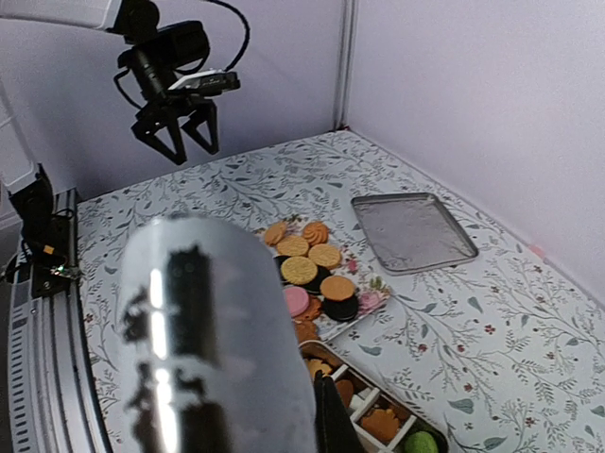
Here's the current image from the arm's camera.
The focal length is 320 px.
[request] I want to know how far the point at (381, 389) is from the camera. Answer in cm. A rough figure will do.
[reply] about 27 cm
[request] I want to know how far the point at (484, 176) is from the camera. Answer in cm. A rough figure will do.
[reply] about 58 cm
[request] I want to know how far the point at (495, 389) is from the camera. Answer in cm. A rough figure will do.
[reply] about 31 cm
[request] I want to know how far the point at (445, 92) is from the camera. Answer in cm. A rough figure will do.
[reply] about 59 cm
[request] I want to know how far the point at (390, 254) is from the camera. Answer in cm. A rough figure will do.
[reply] about 48 cm
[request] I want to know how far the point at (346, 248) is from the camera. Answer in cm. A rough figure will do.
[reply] about 47 cm
